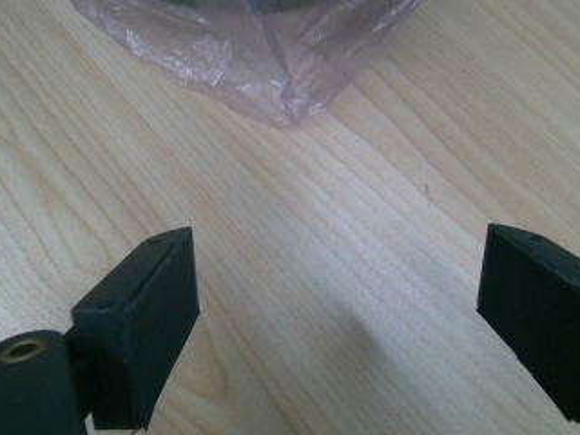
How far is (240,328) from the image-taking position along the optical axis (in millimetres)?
120

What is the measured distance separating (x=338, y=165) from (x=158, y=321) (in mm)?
94

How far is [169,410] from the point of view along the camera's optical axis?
10.9 centimetres

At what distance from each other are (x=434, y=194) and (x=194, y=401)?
0.363 feet

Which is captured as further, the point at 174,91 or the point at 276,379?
the point at 174,91

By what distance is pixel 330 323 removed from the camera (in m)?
0.126

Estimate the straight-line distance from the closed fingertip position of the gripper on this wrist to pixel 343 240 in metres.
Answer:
0.026

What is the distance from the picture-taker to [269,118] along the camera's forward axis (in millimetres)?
151

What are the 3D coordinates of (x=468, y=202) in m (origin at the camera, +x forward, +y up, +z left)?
(0.154, 0.006, -0.071)

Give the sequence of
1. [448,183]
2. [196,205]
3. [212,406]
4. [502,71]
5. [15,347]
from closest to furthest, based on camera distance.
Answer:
[15,347]
[212,406]
[196,205]
[448,183]
[502,71]

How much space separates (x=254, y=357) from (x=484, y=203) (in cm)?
10.7

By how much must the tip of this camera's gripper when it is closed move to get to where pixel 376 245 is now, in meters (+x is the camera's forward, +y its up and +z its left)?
(0.027, -0.001, -0.018)

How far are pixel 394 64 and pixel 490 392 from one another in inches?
5.38

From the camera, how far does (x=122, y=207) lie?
0.419 feet

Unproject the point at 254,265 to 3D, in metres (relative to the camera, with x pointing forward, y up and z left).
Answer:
(0.128, -0.016, 0.011)

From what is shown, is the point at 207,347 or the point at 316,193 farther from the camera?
the point at 316,193

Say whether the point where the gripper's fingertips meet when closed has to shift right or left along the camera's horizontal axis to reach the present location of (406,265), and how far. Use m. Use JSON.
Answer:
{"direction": "right", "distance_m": 0.029}

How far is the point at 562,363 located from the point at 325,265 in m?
0.075

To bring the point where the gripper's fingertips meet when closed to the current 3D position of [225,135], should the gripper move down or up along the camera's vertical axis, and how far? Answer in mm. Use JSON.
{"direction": "up", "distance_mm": 39}

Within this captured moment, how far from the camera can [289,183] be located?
0.466 feet

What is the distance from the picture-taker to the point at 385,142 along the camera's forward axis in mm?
157

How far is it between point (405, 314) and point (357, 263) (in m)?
0.023

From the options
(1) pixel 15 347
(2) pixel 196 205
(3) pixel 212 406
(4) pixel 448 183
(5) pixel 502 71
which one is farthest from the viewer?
(5) pixel 502 71

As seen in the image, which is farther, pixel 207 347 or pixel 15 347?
pixel 207 347

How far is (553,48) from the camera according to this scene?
0.201 meters

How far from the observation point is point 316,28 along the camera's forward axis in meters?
0.173

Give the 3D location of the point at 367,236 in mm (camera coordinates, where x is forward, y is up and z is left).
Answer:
(140, -7, -28)
